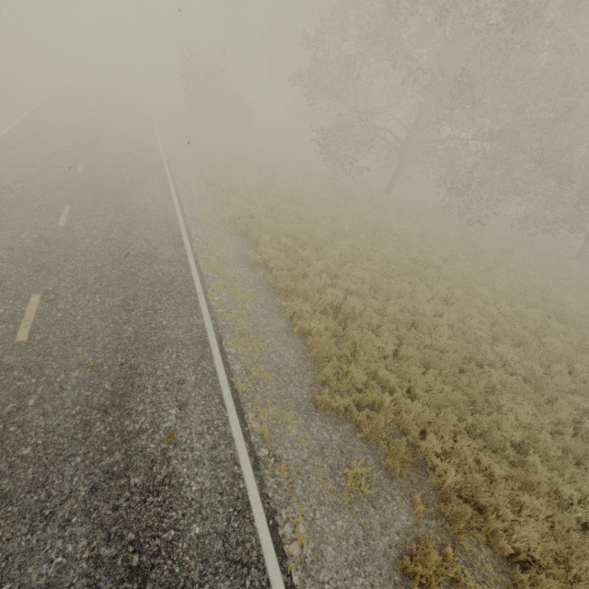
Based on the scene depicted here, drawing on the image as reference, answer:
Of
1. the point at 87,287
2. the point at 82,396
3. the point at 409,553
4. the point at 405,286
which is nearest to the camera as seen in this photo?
the point at 409,553

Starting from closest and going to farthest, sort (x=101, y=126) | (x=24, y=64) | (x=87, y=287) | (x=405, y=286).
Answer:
(x=87, y=287) < (x=405, y=286) < (x=101, y=126) < (x=24, y=64)

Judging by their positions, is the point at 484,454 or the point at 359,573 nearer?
the point at 359,573

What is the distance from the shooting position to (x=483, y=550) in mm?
5027

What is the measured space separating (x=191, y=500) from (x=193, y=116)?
110ft

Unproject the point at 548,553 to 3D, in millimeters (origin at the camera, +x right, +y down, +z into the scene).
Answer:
(4273, 4350, 4945)

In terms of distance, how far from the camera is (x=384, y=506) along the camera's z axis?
520 cm

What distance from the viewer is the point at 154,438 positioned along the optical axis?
5008mm

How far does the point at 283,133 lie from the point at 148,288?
29412 mm

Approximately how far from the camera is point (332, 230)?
47.6 feet

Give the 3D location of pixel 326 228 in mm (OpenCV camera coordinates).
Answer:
(1530, -3172, 14195)

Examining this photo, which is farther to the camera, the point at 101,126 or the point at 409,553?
the point at 101,126

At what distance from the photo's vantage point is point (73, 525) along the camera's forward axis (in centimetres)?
391

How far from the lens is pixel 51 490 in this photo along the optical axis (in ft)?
13.6

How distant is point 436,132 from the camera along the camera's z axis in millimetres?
20516

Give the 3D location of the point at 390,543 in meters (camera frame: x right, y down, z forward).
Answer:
(1.56, 4.04, 4.79)

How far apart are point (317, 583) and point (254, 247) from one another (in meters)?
9.63

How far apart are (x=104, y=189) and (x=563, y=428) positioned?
56.1 feet

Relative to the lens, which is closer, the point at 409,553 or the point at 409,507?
the point at 409,553

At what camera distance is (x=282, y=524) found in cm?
463

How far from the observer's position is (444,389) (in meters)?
7.41

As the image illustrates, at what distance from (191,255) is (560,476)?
11179mm

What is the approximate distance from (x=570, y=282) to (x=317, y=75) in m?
18.7
